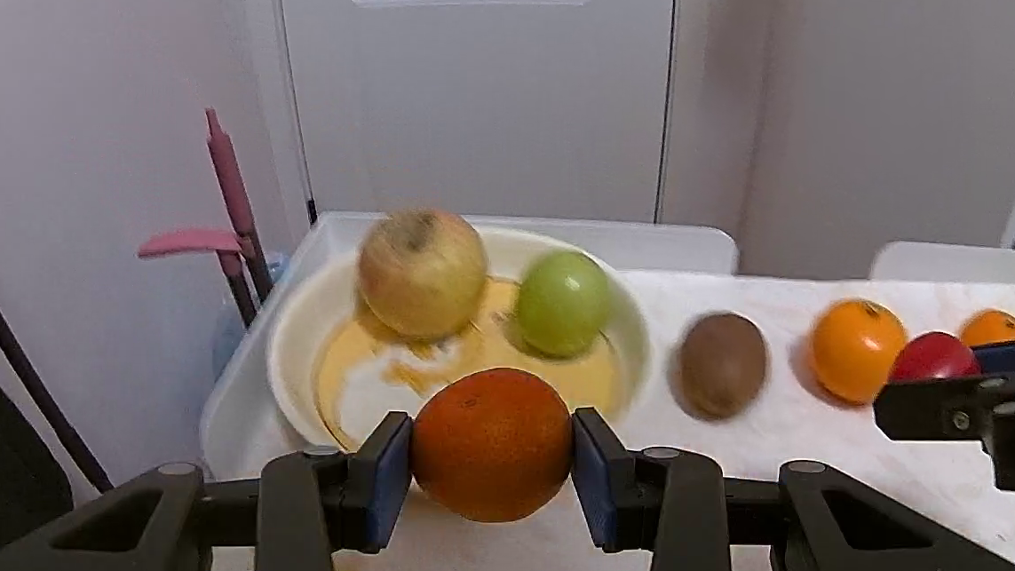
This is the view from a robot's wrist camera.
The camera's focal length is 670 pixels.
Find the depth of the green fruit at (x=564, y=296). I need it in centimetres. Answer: 34.5
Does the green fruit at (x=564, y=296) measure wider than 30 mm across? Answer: yes
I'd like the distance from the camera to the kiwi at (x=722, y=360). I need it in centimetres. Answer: 32.8
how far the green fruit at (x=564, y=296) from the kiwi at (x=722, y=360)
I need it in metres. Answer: 0.090
